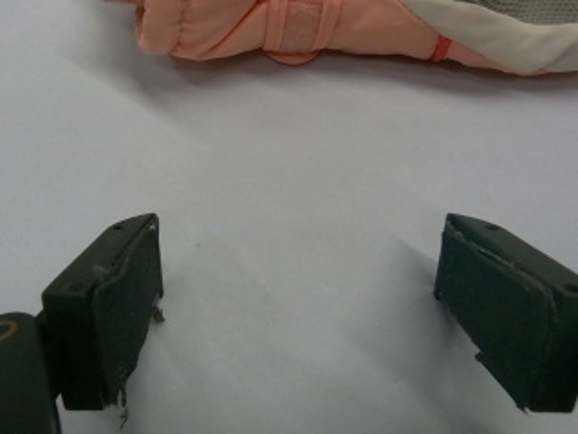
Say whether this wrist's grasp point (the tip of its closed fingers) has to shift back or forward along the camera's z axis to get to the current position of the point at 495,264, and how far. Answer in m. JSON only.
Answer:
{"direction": "back", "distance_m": 0.035}

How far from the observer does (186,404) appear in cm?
10.1

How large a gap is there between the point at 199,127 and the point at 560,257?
5.12 inches

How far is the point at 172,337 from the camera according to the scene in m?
0.10

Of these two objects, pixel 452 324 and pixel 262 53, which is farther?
pixel 262 53

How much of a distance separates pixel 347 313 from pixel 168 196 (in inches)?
2.69

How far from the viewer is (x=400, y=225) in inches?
5.12

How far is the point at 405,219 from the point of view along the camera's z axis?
0.431 ft

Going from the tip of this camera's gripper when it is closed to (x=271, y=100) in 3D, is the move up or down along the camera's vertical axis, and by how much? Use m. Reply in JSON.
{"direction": "up", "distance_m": 0.052}

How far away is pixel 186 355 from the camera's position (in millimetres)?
106

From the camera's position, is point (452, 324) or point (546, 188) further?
point (546, 188)

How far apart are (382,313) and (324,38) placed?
10.7 cm

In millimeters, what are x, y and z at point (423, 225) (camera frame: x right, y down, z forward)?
(44, 3, 133)

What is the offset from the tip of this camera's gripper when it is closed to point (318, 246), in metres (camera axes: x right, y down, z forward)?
(0.007, 0.003, 0.013)

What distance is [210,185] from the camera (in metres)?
0.13

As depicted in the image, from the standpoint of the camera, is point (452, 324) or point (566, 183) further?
point (566, 183)

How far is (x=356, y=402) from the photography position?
4.14 inches

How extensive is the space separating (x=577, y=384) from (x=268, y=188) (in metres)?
0.09

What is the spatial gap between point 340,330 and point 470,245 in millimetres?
44

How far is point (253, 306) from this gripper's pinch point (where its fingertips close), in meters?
0.02

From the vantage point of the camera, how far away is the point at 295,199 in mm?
131

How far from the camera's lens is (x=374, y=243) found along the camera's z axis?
12.8 centimetres

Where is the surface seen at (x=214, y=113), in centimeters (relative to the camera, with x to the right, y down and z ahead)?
(-2.9, -4.0, 14.8)

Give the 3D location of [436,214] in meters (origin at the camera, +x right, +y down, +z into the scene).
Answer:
(0.049, -0.001, 0.135)

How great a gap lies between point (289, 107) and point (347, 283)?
72 mm
